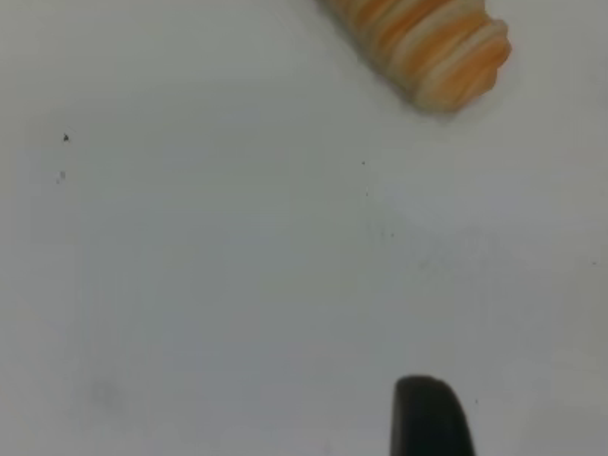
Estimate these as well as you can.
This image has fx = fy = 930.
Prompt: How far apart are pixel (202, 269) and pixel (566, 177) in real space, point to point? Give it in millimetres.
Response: 195 mm

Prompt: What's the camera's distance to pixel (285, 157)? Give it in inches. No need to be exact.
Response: 19 in

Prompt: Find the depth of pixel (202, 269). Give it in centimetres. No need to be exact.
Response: 46 cm

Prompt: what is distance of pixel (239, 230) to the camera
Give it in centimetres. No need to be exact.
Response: 46 cm

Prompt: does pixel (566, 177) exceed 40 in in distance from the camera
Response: no

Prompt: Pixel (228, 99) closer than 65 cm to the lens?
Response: yes

